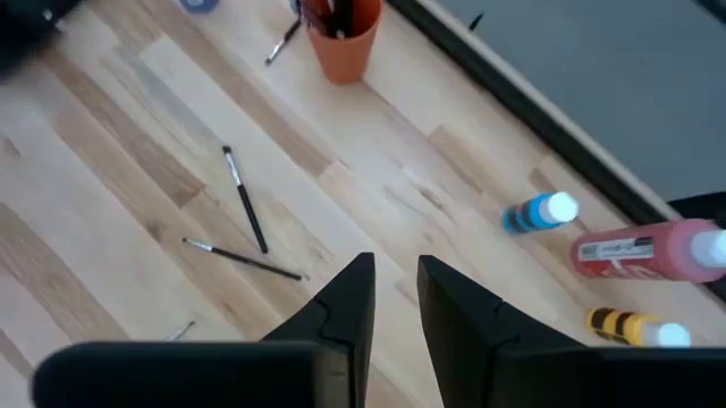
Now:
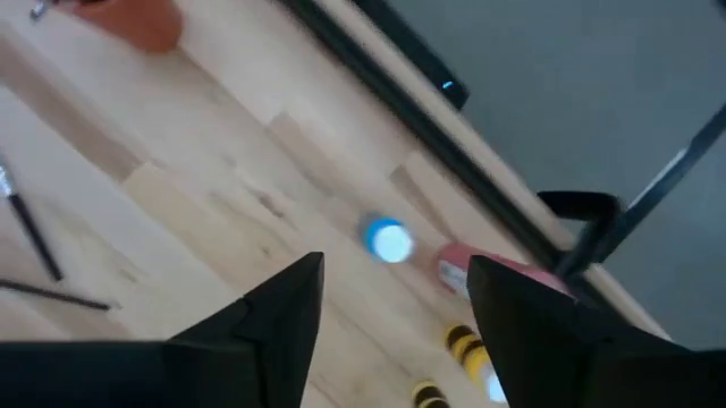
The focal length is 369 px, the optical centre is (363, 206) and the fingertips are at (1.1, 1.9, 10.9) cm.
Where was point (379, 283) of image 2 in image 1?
[525, 269]
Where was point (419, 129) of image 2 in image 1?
[551, 138]
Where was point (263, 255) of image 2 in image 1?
[426, 241]
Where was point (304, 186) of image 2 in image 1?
[458, 184]
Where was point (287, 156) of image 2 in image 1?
[444, 160]
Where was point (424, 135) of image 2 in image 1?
[556, 142]
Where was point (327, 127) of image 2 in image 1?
[475, 138]
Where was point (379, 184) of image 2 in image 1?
[520, 182]
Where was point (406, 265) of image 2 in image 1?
[548, 254]
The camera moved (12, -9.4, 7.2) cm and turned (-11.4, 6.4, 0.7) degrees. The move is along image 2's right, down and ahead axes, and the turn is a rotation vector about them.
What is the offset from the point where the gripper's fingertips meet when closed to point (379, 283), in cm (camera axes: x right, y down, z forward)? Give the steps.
In image 1: (525, 269)
Lens distortion: small
Corrected for the turn = (525, 269) rotated by (11.4, -6.4, -0.7) degrees = (476, 192)
Disparity in x = 476 - 379 = 97 px
Pixels from centre = 476 - 363 = 113 px
Depth = (focal length · move right - pixels from centre · move ahead) / disparity = (369 · 12 - 113 · 7.2) / 97 = (4428 - 813.6) / 97 = 3614.4 / 97 = 37.3 cm
Right of the camera = (x - centre x) · depth / focal length = (379 - 363) · 37.3 / 369 = 1.6 cm
Down from the camera = (y - centre y) · depth / focal length = (283 - 206) · 37.3 / 369 = 7.8 cm
Offset = (right, down, depth) - fingertips = (1.6, 7.8, 37.3) - (1.1, 1.9, 10.9) = (0.5, 5.9, 26.4) cm
Is that point where the fingertips would close? no
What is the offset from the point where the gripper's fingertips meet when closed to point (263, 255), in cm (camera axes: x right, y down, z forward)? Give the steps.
In image 1: (426, 241)
Lens distortion: small
Corrected for the turn = (426, 241) rotated by (11.4, -6.4, -0.7) degrees = (384, 167)
Disparity in x = 384 - 263 = 121 px
Pixels from centre = 384 - 363 = 21 px
Depth = (focal length · move right - pixels from centre · move ahead) / disparity = (369 · 12 - 21 · 7.2) / 121 = (4428 - 151.2) / 121 = 4276.8 / 121 = 35.3 cm
Right of the camera = (x - centre x) · depth / focal length = (263 - 363) · 35.3 / 369 = -9.6 cm
Down from the camera = (y - centre y) · depth / focal length = (255 - 206) · 35.3 / 369 = 4.7 cm
Offset = (right, down, depth) - fingertips = (-9.6, 4.7, 35.3) - (1.1, 1.9, 10.9) = (-10.7, 2.8, 24.4) cm
Is that point where the fingertips would close? no
